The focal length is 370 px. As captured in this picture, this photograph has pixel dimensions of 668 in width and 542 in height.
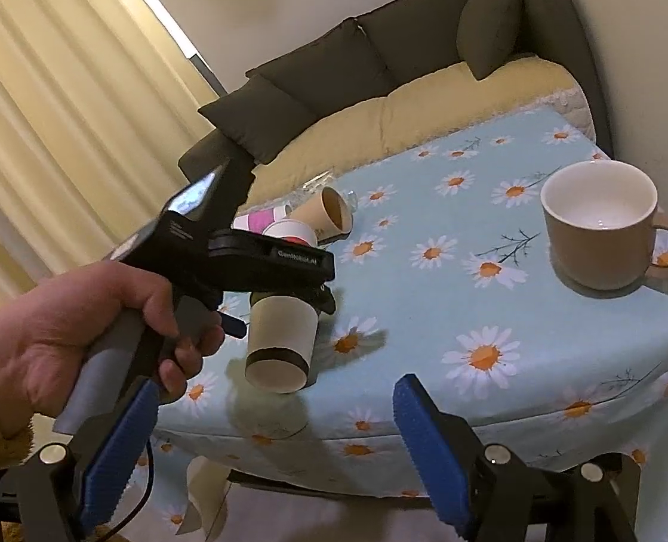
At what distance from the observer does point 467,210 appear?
409 mm

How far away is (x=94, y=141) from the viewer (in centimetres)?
102.2

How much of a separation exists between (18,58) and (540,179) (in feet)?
4.894

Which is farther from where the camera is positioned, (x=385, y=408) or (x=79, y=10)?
(x=79, y=10)

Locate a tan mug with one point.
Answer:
(600, 223)

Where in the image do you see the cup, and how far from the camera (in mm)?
(280, 339), 288 mm

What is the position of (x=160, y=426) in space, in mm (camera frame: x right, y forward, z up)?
(-234, 432, -217)

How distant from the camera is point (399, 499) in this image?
56.4 cm

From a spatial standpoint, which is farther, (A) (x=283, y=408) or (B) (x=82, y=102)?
(B) (x=82, y=102)

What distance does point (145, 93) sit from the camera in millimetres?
1275

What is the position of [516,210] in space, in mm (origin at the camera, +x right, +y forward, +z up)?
(201, 362, 66)

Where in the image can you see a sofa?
(397, 89)

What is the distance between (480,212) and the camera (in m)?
0.393

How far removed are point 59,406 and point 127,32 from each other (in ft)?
5.915

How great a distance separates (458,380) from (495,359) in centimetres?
3.1

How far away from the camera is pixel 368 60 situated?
4.144ft

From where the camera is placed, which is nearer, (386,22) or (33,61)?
(33,61)

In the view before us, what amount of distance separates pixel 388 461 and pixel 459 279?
187mm

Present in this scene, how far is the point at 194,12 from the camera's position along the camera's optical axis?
1358 millimetres

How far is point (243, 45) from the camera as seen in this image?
4.785 feet
